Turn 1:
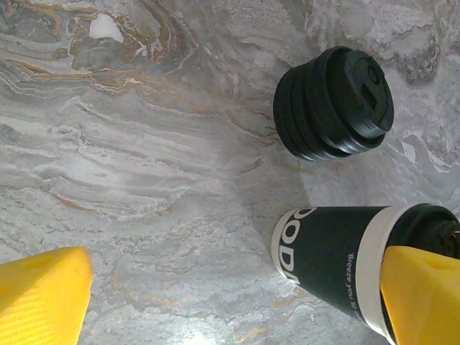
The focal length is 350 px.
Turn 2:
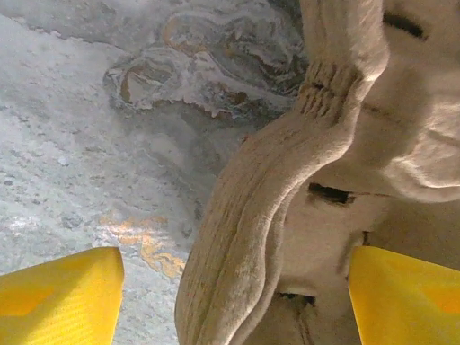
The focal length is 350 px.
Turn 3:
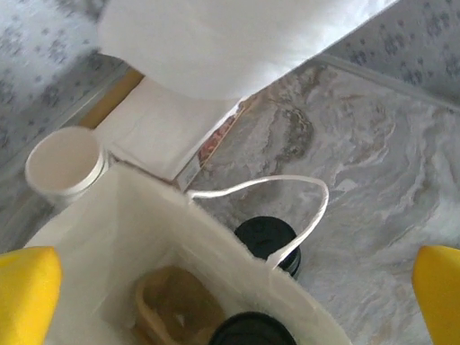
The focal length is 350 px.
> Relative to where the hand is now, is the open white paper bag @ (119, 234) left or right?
left
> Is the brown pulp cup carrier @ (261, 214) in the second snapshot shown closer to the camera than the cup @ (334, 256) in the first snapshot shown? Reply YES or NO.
YES
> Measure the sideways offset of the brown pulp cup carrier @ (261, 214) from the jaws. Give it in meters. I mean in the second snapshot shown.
right by 0.006
